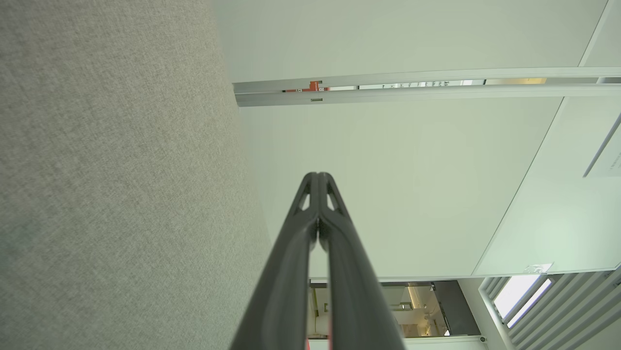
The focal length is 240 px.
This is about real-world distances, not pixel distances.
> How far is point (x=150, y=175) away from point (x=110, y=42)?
9.8 centimetres
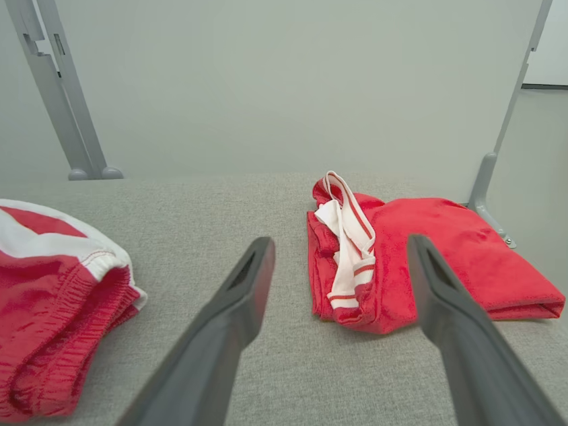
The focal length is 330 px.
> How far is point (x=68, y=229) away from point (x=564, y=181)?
191.4 centimetres
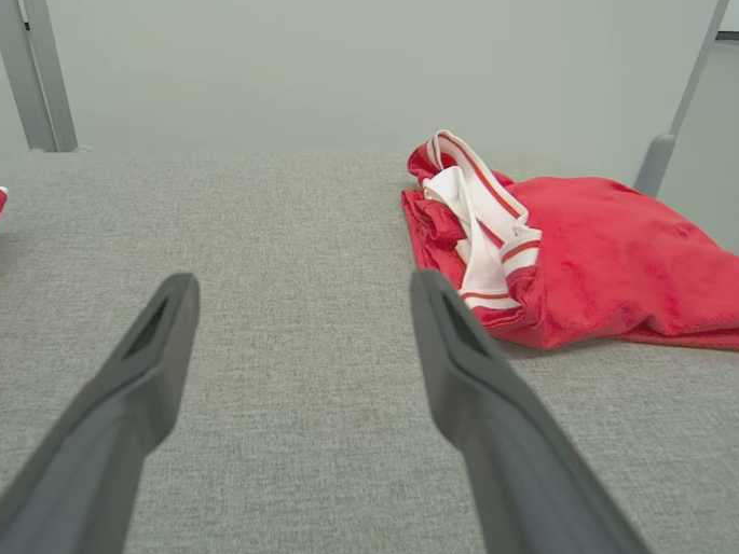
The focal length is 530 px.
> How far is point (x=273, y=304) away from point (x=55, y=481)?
22.5 centimetres
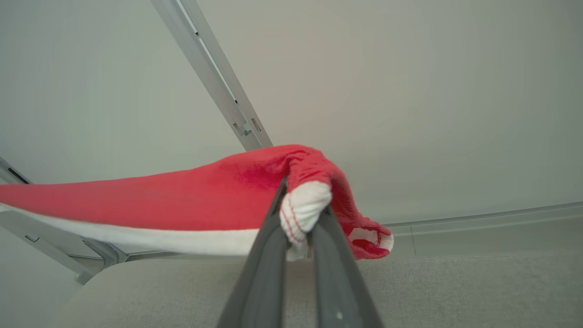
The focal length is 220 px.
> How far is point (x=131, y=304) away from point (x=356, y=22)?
60.5 centimetres
